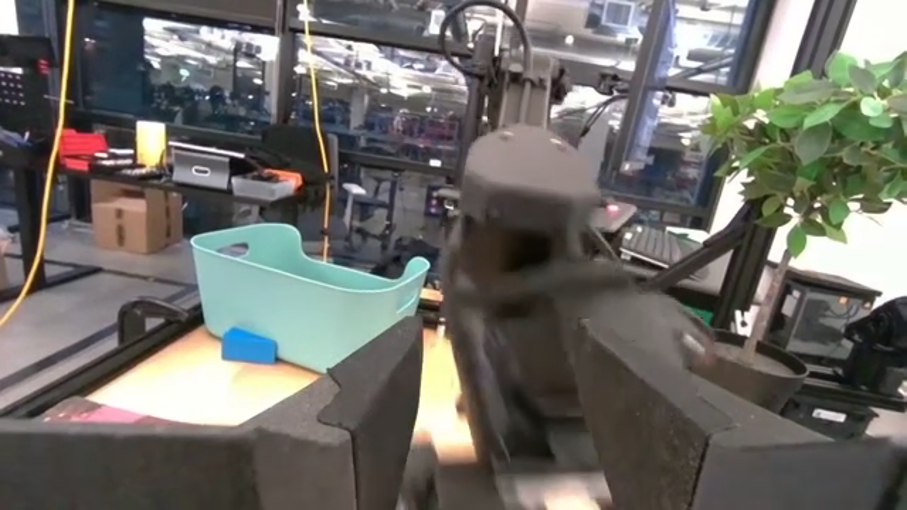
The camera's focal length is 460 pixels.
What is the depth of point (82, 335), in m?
2.04
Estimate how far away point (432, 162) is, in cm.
343.7
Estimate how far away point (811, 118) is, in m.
0.42
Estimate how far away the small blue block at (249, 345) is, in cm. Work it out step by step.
Real span ≈ 6.2 cm
Opposite edges: (223, 343), (277, 348)
Apparent span = √((277 - 223)² + (348 - 343)²) = 54 px
Depth = focal length · real span / apparent span = 460 · 6.2 / 54 = 52.8 cm
